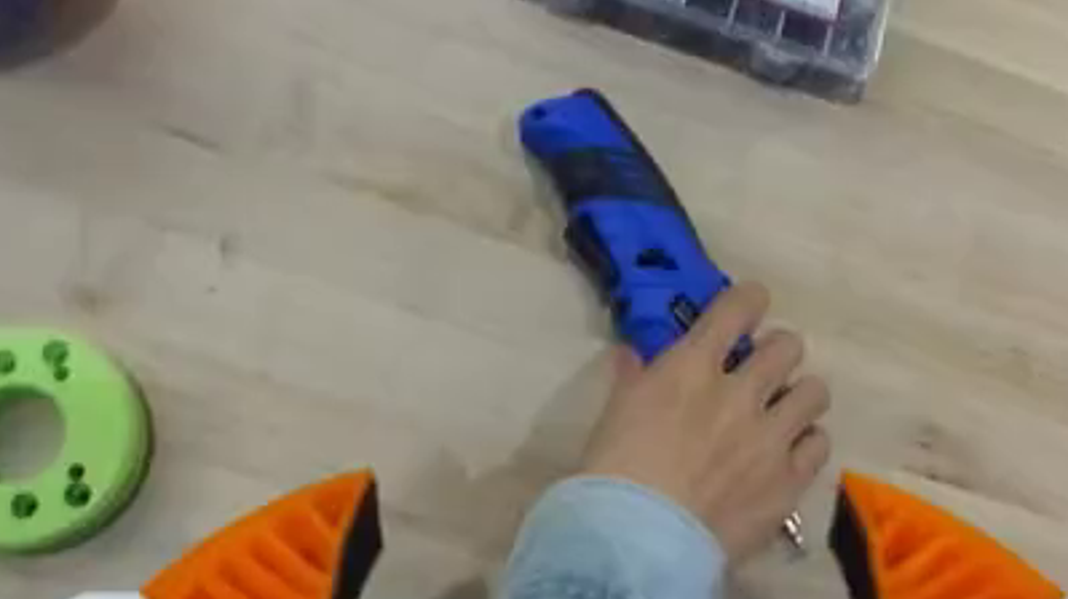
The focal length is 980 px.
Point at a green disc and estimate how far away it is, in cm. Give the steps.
Position in the image: (36, 514)
Opposite edges: (20, 330), (20, 549)
Size in pixels = 549 - 330 = 219 px
Physical size ~ 8.6 cm
Depth = focal length * physical size / size in pixels = 980 * 8.6 / 219 = 38.5 cm
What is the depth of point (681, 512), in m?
0.345
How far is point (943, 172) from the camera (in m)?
0.493
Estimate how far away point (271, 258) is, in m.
0.424
